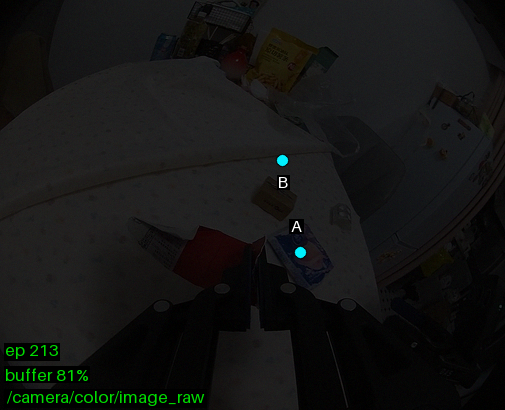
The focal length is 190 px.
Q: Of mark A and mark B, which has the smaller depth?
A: mark A
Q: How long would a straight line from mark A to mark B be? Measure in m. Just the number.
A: 0.212
